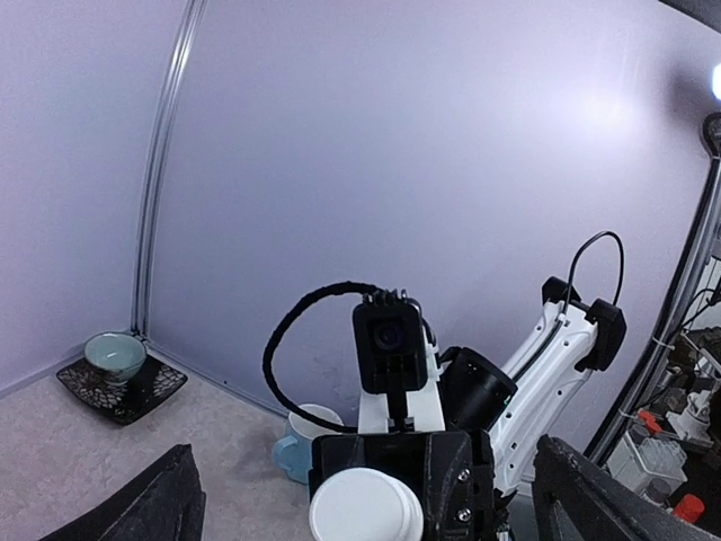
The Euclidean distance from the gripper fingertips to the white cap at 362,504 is 14mm.
